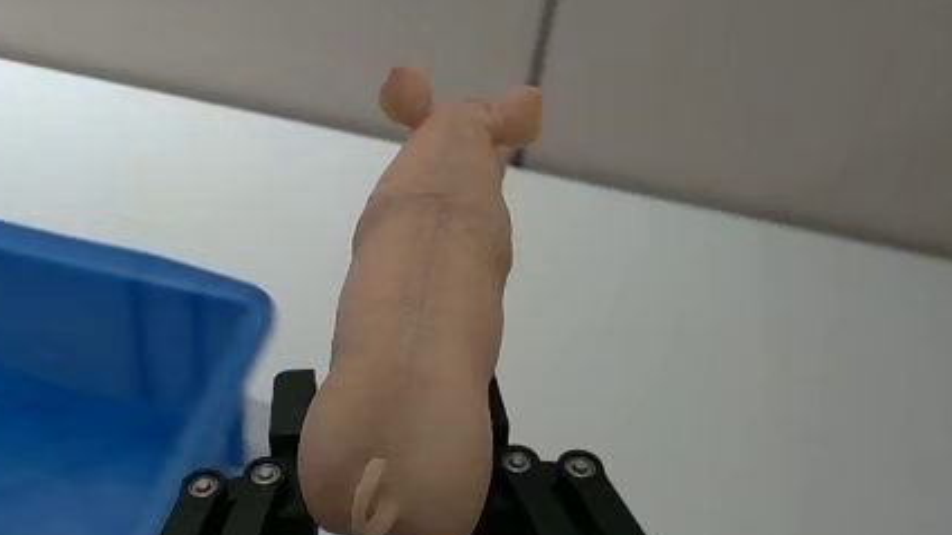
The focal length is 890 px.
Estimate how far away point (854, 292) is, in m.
0.449
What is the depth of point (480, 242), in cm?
15.6
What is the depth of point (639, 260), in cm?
45.6
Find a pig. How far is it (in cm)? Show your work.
Position in the image: (431, 287)
Edge pixels: (339, 307), (502, 335)
Size in pixels = √((502 - 339)² + (335 - 307)²) = 165 px
Real size ≈ 2.8 cm
Distance = focal length · real size / size in pixels = 890 · 2.8 / 165 = 15.1 cm
